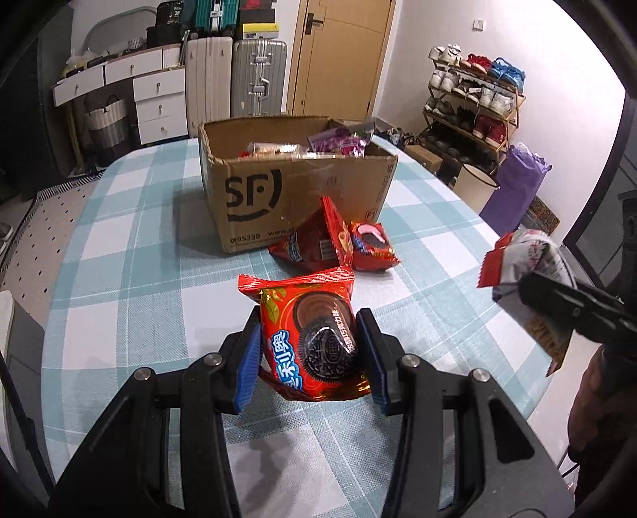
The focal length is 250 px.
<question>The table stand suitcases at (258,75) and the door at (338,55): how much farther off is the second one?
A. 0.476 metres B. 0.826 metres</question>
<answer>A. 0.476 metres</answer>
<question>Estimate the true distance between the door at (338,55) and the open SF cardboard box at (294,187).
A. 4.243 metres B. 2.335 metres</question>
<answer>B. 2.335 metres</answer>
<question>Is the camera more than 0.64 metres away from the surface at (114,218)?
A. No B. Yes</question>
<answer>A. No</answer>
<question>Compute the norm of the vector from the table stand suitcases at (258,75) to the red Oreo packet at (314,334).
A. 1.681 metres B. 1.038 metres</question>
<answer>A. 1.681 metres</answer>
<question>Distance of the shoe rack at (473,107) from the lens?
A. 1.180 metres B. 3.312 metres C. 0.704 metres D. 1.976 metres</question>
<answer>A. 1.180 metres</answer>
